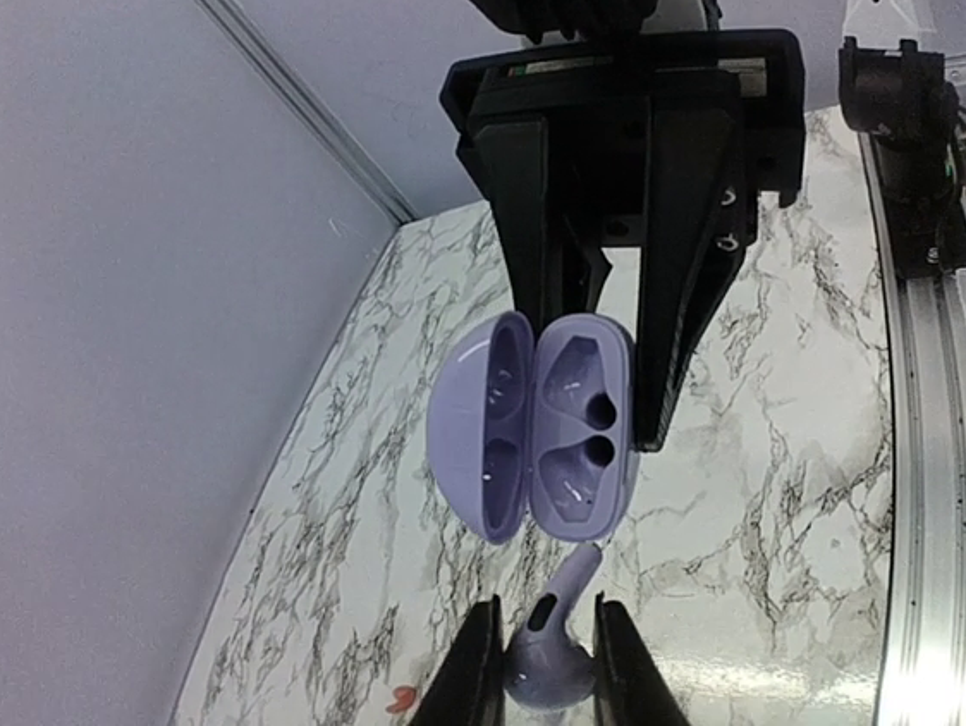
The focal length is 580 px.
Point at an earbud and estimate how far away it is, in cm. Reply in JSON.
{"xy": [550, 670], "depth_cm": 8.2}
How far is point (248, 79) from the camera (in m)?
0.749
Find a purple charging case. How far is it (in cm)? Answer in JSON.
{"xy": [526, 424], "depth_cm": 12.3}
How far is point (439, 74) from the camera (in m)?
0.739
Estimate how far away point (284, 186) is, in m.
0.798
